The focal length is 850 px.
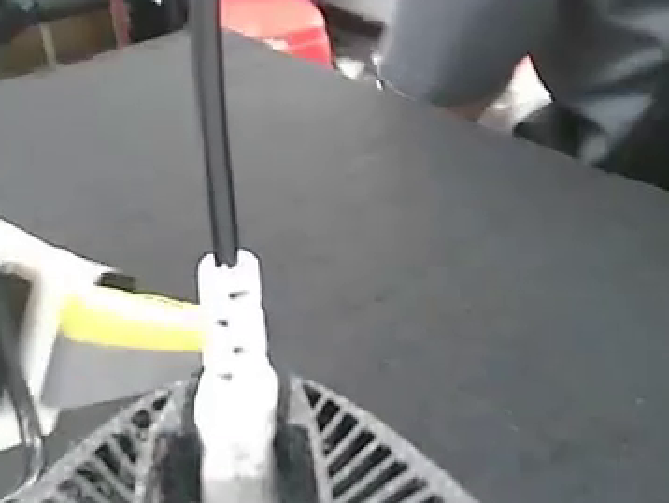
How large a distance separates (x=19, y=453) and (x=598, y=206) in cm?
33.4

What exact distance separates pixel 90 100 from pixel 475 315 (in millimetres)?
374

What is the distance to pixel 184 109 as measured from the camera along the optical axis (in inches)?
24.44

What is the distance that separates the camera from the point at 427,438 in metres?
0.333

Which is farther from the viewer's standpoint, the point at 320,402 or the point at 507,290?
the point at 507,290

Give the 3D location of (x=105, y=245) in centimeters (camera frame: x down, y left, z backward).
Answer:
(-0.3, 12.5, -46.0)

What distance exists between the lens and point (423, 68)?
1.917 feet

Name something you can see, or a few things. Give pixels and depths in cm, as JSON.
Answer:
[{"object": "seated person", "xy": [638, 12], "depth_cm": 47.4}, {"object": "plug", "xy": [236, 460], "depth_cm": 12.2}]

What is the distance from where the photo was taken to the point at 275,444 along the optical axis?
0.409 ft

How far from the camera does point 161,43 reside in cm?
74.5

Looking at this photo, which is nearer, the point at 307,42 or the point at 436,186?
the point at 436,186

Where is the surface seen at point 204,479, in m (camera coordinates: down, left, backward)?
(0.033, 0.019, -0.123)

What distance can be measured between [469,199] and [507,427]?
0.188 meters

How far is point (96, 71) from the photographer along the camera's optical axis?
0.691m

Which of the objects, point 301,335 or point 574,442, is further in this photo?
point 301,335

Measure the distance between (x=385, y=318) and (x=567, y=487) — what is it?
4.71 inches

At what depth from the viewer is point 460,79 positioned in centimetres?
57.4

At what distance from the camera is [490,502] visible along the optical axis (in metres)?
0.306
